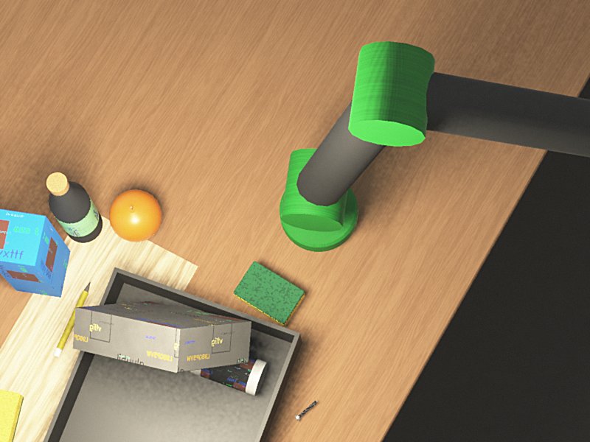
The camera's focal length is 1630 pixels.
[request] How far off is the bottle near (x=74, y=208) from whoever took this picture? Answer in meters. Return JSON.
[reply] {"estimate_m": 2.42}
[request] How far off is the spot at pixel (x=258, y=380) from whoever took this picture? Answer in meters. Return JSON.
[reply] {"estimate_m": 2.44}
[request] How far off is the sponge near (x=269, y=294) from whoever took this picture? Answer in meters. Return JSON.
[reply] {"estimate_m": 2.50}
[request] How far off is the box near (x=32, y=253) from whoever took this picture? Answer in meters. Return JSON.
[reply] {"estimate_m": 2.35}
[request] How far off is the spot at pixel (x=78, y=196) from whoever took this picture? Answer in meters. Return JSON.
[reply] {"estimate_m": 2.41}
